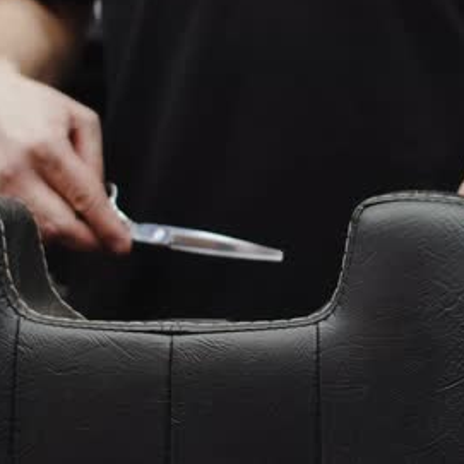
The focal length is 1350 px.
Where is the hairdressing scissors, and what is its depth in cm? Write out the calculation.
Location: (192, 238)
Endpoints: (112, 206), (281, 261)
Apparent size = √((281 - 112)² + (261 - 206)²) = 178 px
Actual size ≈ 13.0 cm
Distance = focal length × actual size / apparent size = 1350 × 13.0 / 178 = 98.6 cm
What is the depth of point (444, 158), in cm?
107.4
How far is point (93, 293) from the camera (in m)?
1.091
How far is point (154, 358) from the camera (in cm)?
80.9
